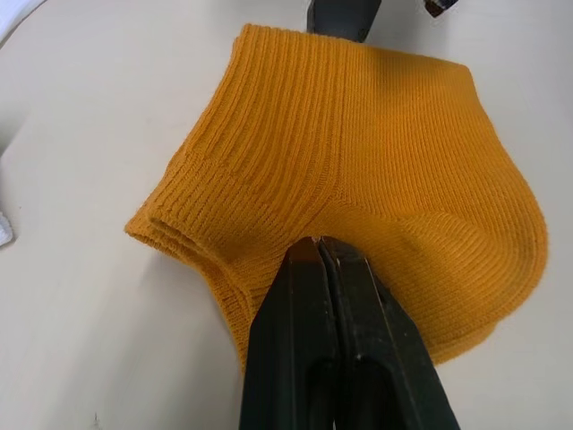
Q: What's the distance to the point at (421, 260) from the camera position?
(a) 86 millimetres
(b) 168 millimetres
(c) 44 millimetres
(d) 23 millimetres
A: (a)
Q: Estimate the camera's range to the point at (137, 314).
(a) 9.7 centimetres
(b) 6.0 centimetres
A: (a)
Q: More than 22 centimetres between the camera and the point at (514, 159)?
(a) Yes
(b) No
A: (b)
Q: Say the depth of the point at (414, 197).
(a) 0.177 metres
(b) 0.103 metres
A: (b)
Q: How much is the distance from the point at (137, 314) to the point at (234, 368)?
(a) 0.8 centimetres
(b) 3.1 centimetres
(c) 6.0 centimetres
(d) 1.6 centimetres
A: (b)
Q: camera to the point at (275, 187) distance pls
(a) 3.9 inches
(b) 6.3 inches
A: (a)
